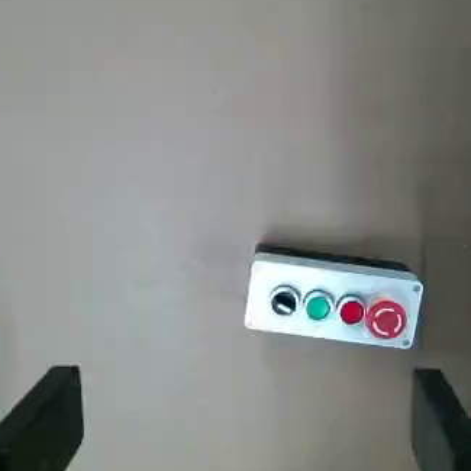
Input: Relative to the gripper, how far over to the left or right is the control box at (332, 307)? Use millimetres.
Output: right by 52 millimetres
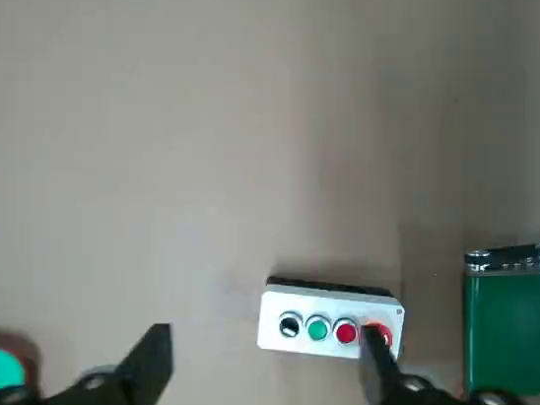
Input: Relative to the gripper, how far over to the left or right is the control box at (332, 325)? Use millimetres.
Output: right by 56 millimetres
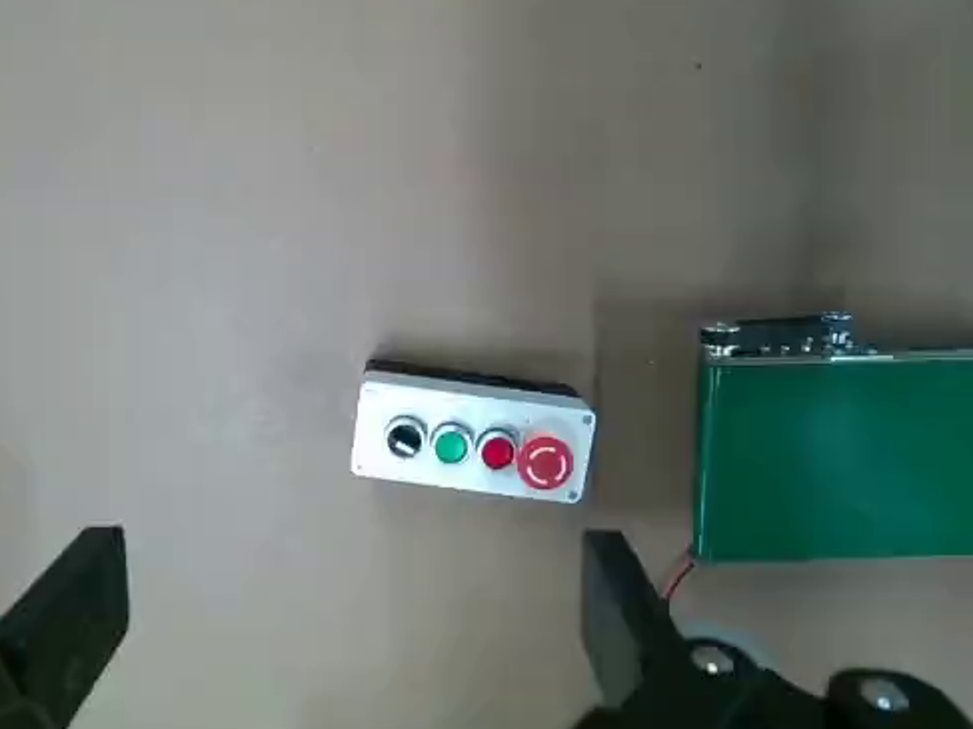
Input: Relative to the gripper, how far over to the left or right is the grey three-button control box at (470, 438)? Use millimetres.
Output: right by 51 millimetres
